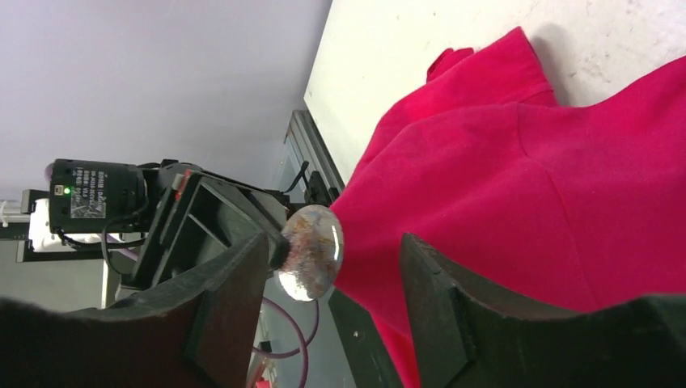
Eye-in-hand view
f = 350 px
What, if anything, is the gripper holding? Nothing is visibly held.
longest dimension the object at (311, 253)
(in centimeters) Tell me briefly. I'd put the object at (311, 253) at 4.3 cm.
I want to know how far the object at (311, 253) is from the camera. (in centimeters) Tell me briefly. The camera is 15.3 cm from the object at (311, 253).
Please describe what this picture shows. The picture shows a tilted view from a gripper-mounted camera, with dark gripper fingers at the lower edge, a red piece of fabric on a pale surface, and a mechanical device with a rounded, shiny end and attached cables on the left.
